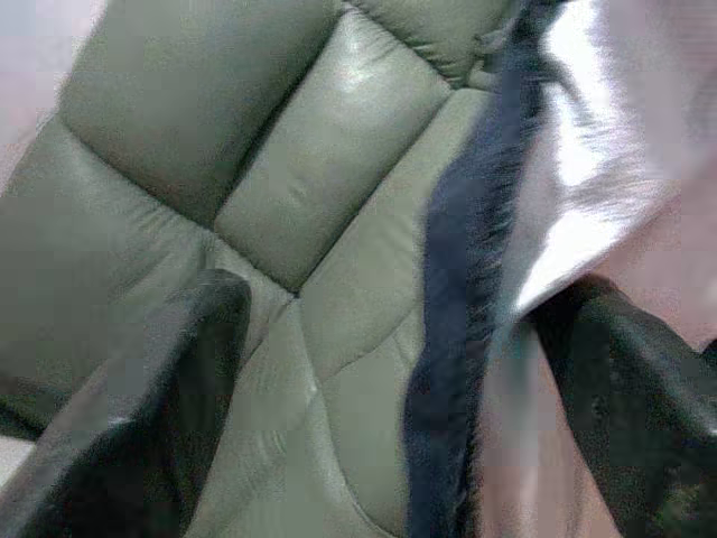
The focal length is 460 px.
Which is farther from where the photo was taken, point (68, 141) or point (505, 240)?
point (68, 141)

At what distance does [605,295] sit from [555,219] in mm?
17

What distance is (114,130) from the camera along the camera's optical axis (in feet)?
2.726

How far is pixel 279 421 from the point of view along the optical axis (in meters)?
0.759

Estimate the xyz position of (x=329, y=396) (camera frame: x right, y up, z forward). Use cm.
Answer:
(-4.9, -19.5, 69.3)

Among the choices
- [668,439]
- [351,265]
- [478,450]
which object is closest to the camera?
[668,439]

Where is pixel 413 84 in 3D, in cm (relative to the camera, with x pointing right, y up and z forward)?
(9.5, 33.8, 83.4)

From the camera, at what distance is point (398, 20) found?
830 mm

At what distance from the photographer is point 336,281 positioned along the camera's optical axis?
82.1 cm

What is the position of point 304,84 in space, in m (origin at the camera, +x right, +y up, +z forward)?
(-0.109, 0.348, 0.857)

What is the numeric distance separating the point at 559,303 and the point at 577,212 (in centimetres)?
1.7

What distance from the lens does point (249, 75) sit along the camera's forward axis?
2.690ft

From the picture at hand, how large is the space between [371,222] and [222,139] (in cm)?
32.6

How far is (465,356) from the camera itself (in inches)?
3.16

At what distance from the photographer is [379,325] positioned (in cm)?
68.2

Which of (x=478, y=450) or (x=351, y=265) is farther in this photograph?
(x=351, y=265)

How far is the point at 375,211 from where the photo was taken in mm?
816

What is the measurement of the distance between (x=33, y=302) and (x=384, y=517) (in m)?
0.774

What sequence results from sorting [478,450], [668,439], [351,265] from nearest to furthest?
[668,439] → [478,450] → [351,265]

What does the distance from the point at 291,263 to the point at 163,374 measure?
864 millimetres

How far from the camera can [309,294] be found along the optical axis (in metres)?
0.897

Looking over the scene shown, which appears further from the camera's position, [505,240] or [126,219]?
[126,219]

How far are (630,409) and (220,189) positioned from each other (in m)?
0.916
